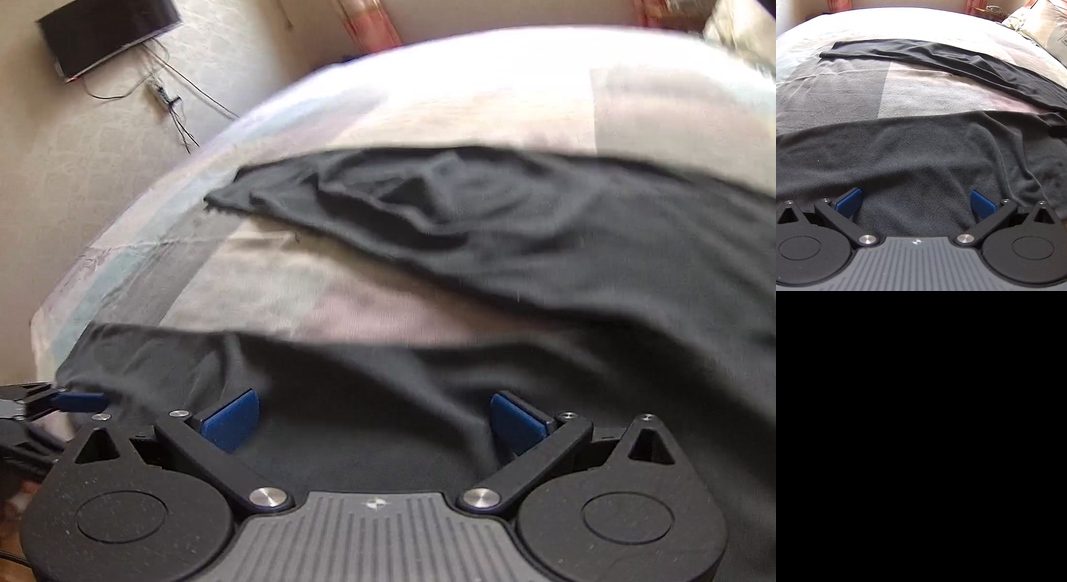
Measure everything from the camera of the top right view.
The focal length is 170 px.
[request] How far from the camera would you say the bed @ (840, 89) is?
[reply] 0.226 m.
[request] How far from the camera would you say pixel (1051, 220) is?
[reply] 0.064 m.
[request] How far from the camera would you say pixel (917, 165) is?
[reply] 0.160 m.
[request] How far from the camera would you say pixel (913, 17) is?
[reply] 0.615 m.
[request] How far from the camera would you say pixel (904, 192) is?
[reply] 0.145 m.
[request] How far from the camera would you say pixel (983, 28) is?
[reply] 0.677 m.
[request] Please tell me the depth of pixel (826, 232) as seen from the camera.
[reply] 0.057 m.
[request] i need the depth for pixel (861, 130)
[reply] 0.181 m.
